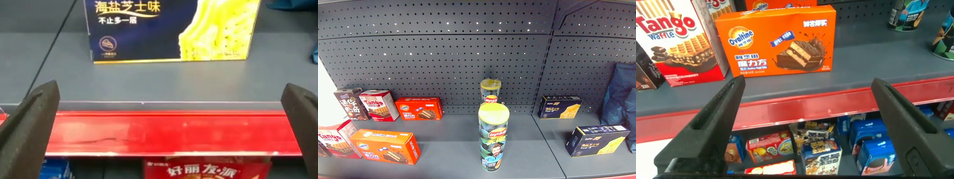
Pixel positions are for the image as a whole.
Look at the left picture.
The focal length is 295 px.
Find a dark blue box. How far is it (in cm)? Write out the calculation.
Location: (174, 5)
Opposite edges: (85, 5), (260, 0)
Apparent span = sqrt((260 - 85)^2 + (5 - 0)^2) = 175 px
Real span ≈ 17.5 cm
Depth = focal length * real span / apparent span = 295 * 17.5 / 175 = 29.5 cm
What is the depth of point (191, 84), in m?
0.28
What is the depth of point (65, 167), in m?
0.58
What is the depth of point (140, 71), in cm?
29.6
